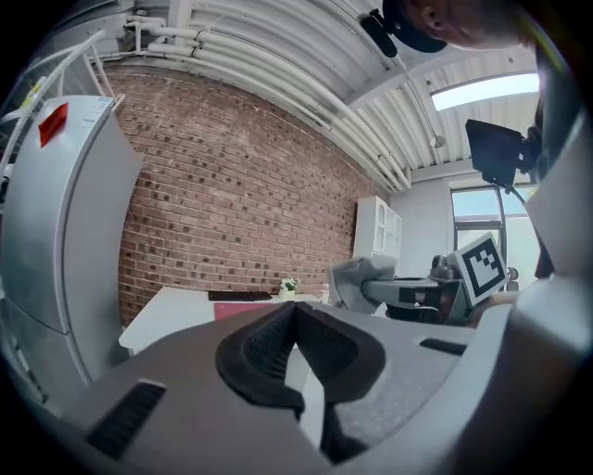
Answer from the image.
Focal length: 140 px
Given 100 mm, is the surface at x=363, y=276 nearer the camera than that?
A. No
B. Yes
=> A. No
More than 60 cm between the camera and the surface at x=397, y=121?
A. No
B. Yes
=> B. Yes
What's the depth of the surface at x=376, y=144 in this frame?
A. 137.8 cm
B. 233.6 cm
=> A. 137.8 cm
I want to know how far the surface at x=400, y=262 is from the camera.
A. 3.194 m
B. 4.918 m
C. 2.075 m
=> C. 2.075 m
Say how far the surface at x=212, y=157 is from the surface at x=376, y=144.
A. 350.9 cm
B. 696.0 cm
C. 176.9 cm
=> C. 176.9 cm
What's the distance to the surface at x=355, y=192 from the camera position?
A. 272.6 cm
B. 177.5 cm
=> B. 177.5 cm
